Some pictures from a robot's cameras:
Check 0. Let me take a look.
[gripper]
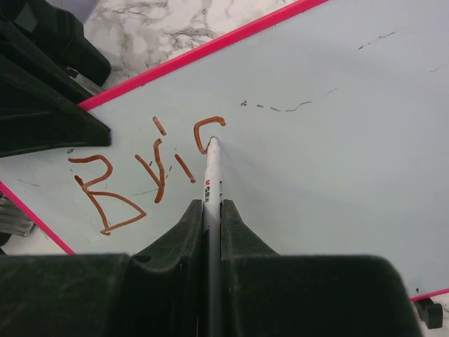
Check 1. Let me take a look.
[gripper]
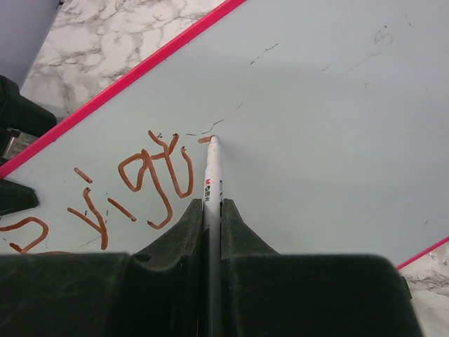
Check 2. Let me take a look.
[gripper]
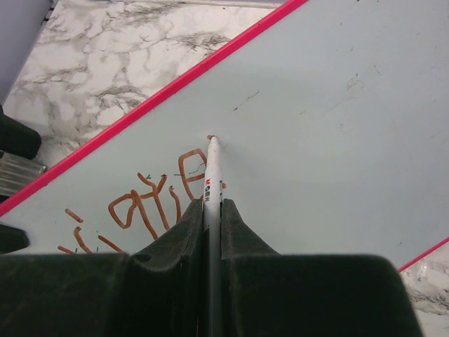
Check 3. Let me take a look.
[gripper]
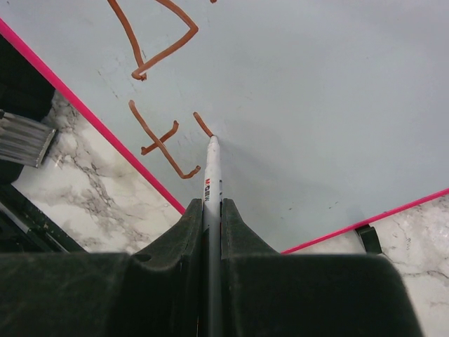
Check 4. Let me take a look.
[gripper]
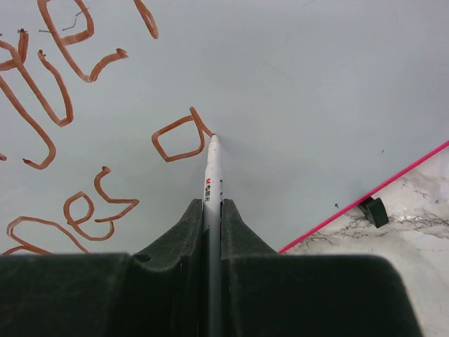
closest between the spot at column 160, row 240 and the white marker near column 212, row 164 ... The spot at column 160, row 240.
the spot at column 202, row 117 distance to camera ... 6.9 in.
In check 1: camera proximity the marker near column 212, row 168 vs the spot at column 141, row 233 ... The marker near column 212, row 168.
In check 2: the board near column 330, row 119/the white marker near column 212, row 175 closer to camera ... The white marker.
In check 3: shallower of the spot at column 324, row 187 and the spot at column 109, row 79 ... The spot at column 109, row 79.
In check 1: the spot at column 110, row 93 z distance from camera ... 6.2 in.
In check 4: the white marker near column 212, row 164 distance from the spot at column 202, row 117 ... 1.4 in.
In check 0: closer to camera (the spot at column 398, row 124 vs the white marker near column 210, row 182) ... The white marker near column 210, row 182.
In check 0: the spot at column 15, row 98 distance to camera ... 5.7 in.
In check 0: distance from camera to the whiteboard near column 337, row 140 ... 7.1 in.
